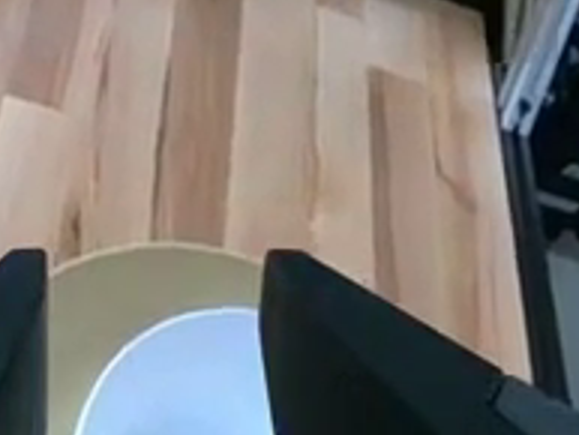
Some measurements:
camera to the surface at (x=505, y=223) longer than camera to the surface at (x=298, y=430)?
yes
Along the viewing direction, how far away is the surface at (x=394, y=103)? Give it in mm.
It's 645 mm away.
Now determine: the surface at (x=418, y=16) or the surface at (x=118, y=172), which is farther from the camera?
It would be the surface at (x=418, y=16).
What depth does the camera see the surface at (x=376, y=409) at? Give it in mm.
80 mm from the camera.
